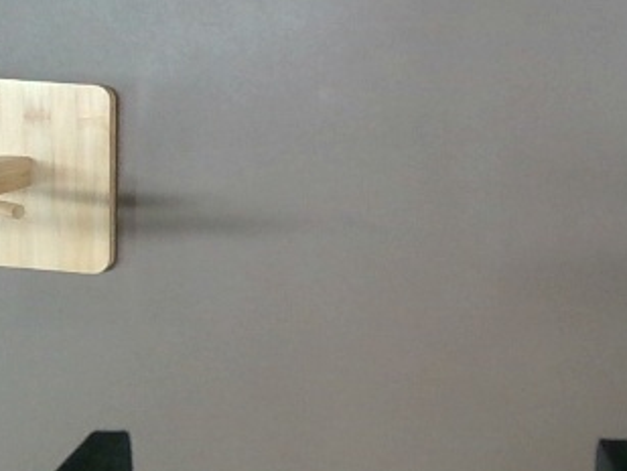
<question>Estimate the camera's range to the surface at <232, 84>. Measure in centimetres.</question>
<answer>I'd say 65.8 centimetres.</answer>
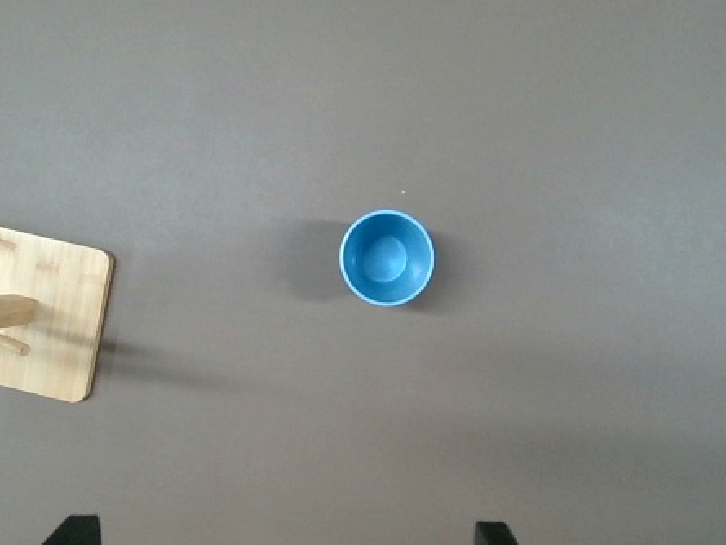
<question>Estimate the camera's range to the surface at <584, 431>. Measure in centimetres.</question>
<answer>I'd say 63.8 centimetres.</answer>
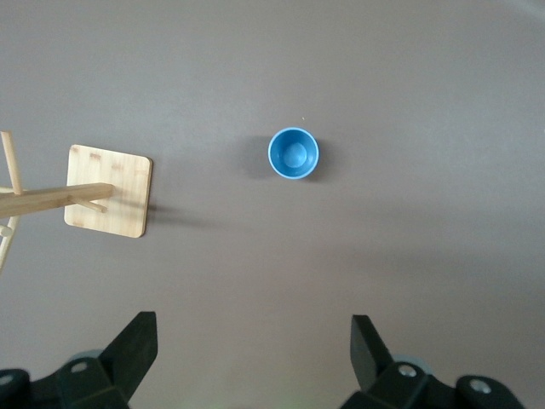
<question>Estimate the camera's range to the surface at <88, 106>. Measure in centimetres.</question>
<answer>I'd say 62.8 centimetres.</answer>
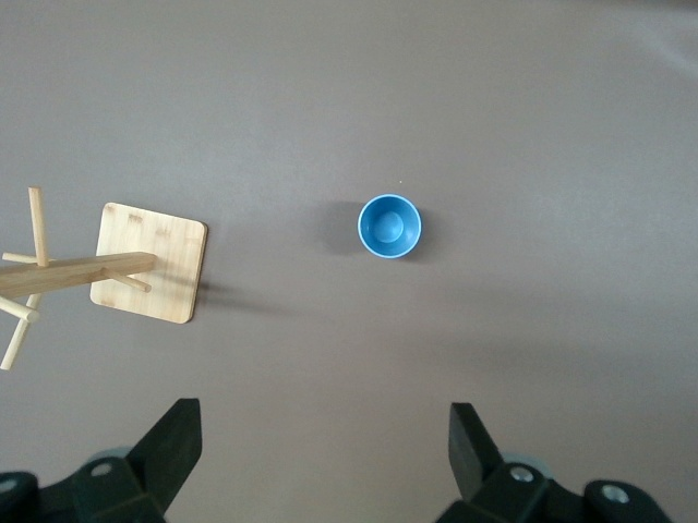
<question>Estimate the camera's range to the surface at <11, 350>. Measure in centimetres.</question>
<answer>I'd say 41.3 centimetres.</answer>
